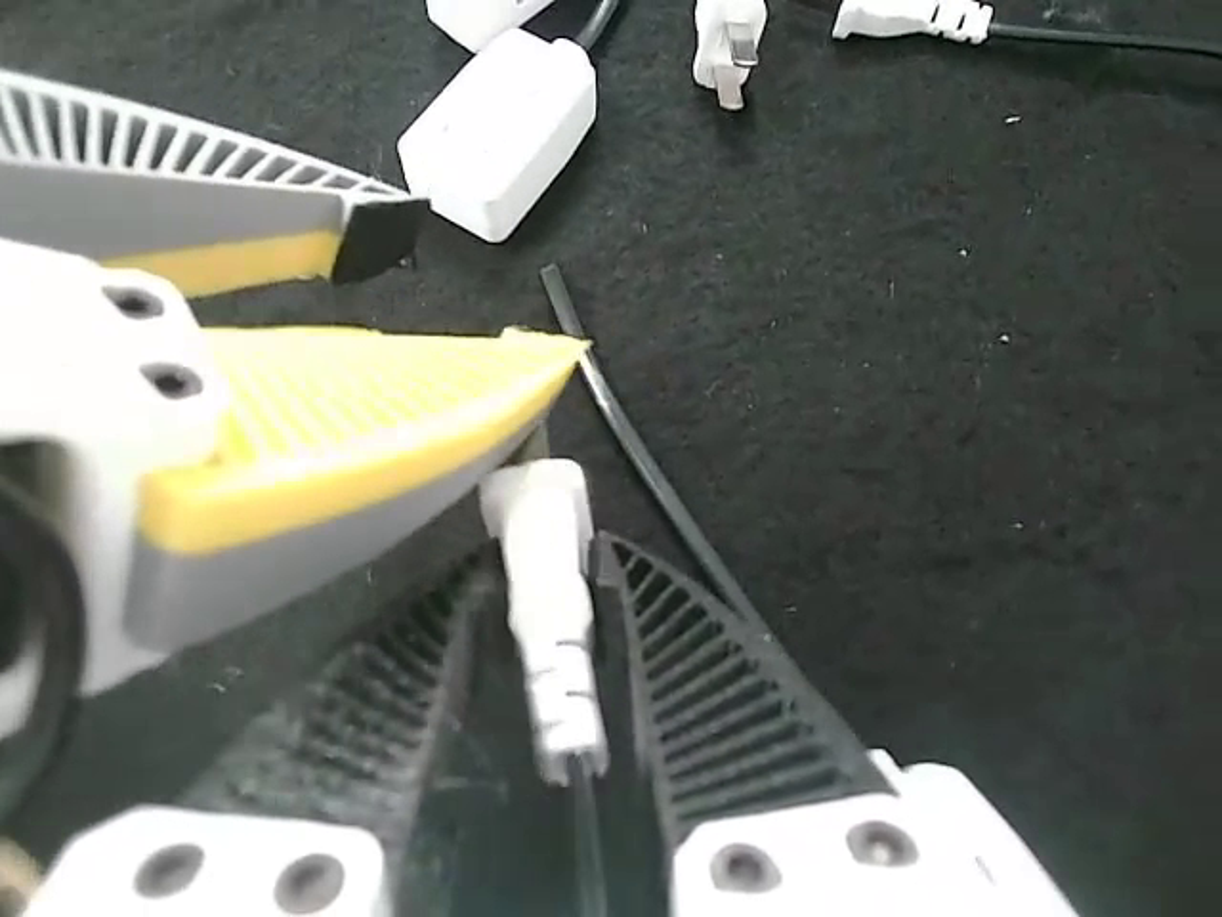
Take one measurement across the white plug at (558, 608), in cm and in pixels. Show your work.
True size ≈ 4.3 cm
Opposite edges: (526, 463), (594, 771)
Size in the image = sqrt((594 - 526)^2 + (771 - 463)^2) = 315 px
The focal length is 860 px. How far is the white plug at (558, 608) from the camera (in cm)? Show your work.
Depth = focal length * true size / size in the image = 860 * 4.3 / 315 = 11.7 cm
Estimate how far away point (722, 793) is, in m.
0.08
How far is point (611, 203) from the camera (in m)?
0.22
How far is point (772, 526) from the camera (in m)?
0.20
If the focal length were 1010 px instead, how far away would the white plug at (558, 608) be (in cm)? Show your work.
Depth = focal length * true size / size in the image = 1010 * 4.3 / 315 = 13.8 cm
